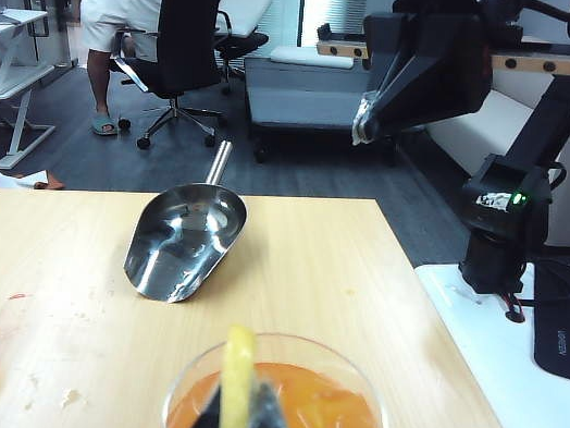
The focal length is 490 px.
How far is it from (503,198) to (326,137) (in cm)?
283.9

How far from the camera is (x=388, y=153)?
10.195 ft

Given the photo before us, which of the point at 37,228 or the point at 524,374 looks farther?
the point at 37,228

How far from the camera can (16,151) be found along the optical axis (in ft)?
9.141

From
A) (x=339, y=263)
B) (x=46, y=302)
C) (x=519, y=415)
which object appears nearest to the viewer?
(x=519, y=415)

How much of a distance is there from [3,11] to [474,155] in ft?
8.826

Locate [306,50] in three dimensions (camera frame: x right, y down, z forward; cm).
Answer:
(17.7, -135.9, 409.1)

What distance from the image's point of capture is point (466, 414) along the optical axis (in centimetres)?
40.3

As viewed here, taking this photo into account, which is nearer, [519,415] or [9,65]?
[519,415]

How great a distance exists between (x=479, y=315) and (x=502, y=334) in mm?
31

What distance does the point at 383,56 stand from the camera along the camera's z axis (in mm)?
303

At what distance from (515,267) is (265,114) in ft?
8.335

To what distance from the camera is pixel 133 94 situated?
398.6 centimetres

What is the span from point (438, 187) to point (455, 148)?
0.864 ft

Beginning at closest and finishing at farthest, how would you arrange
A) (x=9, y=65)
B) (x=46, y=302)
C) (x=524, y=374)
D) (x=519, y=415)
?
(x=519, y=415), (x=524, y=374), (x=46, y=302), (x=9, y=65)

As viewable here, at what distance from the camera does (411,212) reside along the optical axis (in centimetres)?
245.4

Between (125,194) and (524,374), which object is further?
(125,194)

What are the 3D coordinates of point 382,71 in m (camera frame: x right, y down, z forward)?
(0.058, -0.085, 0.293)

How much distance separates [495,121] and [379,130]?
2.345 meters

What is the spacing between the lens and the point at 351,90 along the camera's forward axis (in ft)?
12.044

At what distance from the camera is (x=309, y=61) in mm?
3768

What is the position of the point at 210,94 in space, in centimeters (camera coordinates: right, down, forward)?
(-62.7, -100.8, 414.5)

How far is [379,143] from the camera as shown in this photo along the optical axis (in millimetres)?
3219
